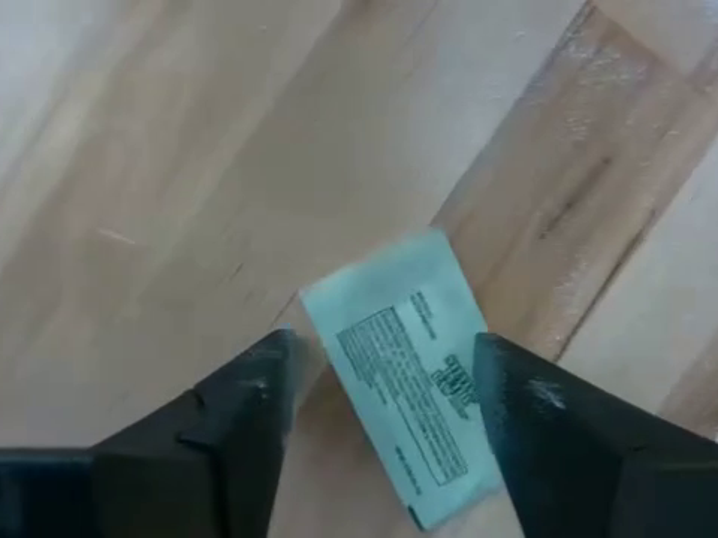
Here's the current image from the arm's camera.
**Question:** What distance is there between pixel (453,384) and pixel (90,226)? In mm, please.
**Answer:** 86

**Question:** Need depth of pixel (453,384) from the camera. In mm, please.
**Answer:** 108

**Question:** For this image, determine the depth of pixel (445,118). In mm, please.
**Answer:** 106

**Question:** Quick one: depth of pixel (651,94)? In mm, please.
**Answer:** 110

**Question:** please estimate depth for pixel (124,390)
In mm, please.
**Answer:** 103

